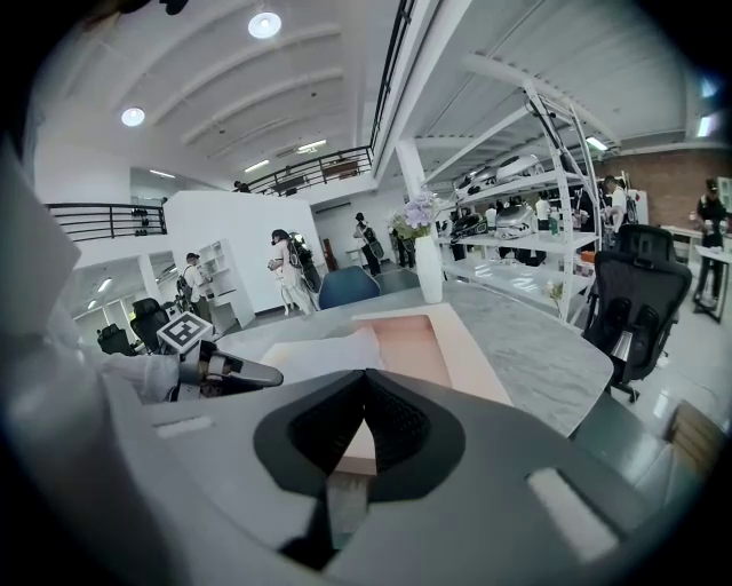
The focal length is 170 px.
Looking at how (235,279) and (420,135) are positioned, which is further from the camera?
(235,279)

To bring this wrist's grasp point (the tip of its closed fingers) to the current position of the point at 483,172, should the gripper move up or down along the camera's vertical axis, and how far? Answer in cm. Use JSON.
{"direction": "up", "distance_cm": 112.8}

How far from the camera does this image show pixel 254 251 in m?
3.332

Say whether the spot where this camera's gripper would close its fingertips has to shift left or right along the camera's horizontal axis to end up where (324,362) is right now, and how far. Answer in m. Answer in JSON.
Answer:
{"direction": "left", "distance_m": 0.091}

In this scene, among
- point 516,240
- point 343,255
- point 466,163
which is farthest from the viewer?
point 343,255

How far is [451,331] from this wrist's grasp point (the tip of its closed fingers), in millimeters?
233

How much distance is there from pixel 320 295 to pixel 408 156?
2.476m

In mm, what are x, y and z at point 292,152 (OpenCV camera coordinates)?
(-3138, -5696, 5901)

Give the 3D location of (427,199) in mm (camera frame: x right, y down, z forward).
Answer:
(163, -235, 422)

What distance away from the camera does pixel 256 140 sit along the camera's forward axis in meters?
4.557

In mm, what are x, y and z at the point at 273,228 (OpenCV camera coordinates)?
(-1935, -1235, 3269)

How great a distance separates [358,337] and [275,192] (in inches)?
231.93

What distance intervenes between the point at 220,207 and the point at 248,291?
201.4 cm

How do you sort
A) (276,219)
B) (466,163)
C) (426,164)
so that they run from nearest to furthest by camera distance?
(466,163)
(276,219)
(426,164)

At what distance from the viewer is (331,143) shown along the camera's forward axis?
6171 millimetres

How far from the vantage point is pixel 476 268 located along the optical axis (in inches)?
80.66

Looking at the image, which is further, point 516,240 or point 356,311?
point 516,240

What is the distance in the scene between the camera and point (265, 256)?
339.2 cm

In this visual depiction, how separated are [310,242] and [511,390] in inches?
143.94

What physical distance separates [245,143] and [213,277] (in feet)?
17.471

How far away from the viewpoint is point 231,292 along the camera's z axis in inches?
120.37

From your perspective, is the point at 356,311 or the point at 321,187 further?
the point at 321,187

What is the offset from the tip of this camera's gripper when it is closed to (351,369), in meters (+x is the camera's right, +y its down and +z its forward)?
(-0.023, 0.113, 0.225)

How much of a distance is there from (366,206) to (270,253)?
3.243 metres

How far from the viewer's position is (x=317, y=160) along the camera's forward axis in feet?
14.156

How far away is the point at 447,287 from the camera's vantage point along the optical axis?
64.7cm

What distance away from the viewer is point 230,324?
133.97 inches
